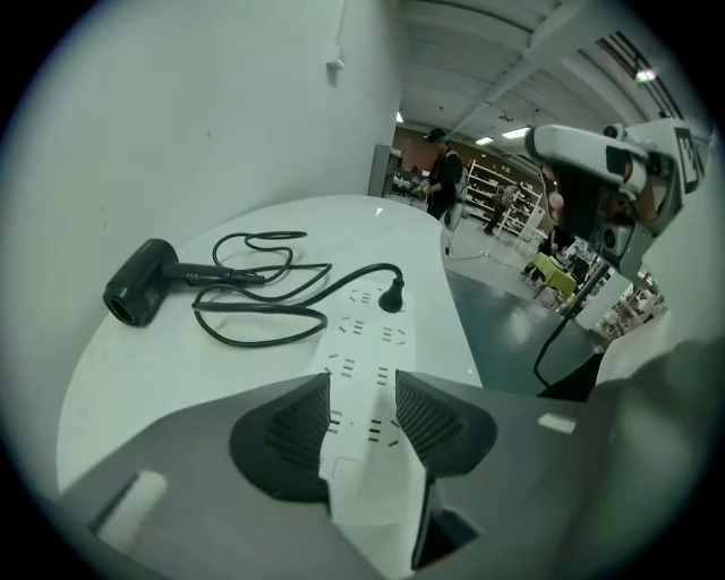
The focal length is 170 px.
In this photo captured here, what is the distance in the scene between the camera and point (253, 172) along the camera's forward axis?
37.7 cm

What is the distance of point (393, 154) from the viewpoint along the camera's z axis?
60.79 inches

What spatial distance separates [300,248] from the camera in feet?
1.007

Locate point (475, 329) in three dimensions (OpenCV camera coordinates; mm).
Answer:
(946, 344, 1247)

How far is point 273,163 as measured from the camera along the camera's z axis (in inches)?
16.96

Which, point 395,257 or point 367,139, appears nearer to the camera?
point 395,257

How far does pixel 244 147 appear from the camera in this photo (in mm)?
310

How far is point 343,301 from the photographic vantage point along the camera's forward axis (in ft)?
0.665

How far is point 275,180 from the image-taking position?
0.474 m

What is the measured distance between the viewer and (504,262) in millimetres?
2629

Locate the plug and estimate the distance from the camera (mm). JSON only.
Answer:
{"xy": [390, 300], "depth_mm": 193}

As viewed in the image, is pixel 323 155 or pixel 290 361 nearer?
pixel 290 361

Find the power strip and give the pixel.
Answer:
(368,351)

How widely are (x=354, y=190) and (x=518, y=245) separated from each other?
4.876m

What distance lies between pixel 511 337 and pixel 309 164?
193.9 centimetres

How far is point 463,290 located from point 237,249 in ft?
6.263

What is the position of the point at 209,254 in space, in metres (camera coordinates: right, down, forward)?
(-0.286, -0.063, 0.253)

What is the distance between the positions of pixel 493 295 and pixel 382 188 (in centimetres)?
169.4

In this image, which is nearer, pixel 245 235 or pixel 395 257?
pixel 245 235
